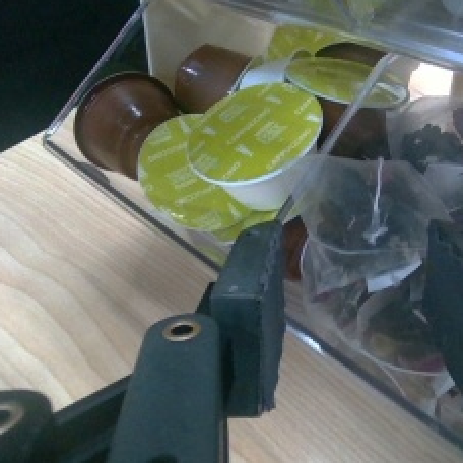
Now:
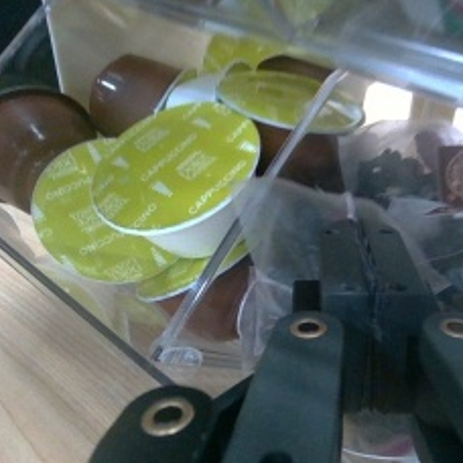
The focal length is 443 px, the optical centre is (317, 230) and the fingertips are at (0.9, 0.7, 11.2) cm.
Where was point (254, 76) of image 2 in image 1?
[314, 61]
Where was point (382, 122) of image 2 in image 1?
[424, 99]
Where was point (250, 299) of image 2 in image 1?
[307, 251]
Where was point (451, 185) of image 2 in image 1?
out of view
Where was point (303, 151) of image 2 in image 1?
[356, 125]
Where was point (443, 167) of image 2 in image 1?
out of view
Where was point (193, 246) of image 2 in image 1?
[268, 198]
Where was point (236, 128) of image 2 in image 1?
[302, 103]
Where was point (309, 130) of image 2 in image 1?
[362, 106]
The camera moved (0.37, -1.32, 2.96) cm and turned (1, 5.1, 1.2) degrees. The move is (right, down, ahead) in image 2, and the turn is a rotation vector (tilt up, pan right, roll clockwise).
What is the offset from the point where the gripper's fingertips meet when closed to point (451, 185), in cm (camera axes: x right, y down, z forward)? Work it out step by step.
Match in image 1: out of view, so can't triangulate
Estimated depth ≈ 14.2 cm
Right of the camera = (x - centre x) × depth / focal length = (451 - 317) × 14.2 / 443 = 4.3 cm
Down from the camera = (y - centre y) × depth / focal length = (185 - 230) × 14.2 / 443 = -1.4 cm
From the fingertips = (right, down, depth) - fingertips = (4.3, -1.4, 14.2) - (0.9, 0.7, 11.2) = (3.4, -2.1, 3.0) cm
Between the fingers? no
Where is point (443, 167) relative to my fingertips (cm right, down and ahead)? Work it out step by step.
Match in image 1: out of view, so can't triangulate
Estimated depth ≈ 14.3 cm
Right of the camera = (x - centre x) × depth / focal length = (443 - 317) × 14.3 / 443 = 4.1 cm
Down from the camera = (y - centre y) × depth / focal length = (167 - 230) × 14.3 / 443 = -2.0 cm
From the fingertips = (right, down, depth) - fingertips = (4.1, -2.0, 14.3) - (0.9, 0.7, 11.2) = (3.2, -2.7, 3.1) cm
Between the fingers? no
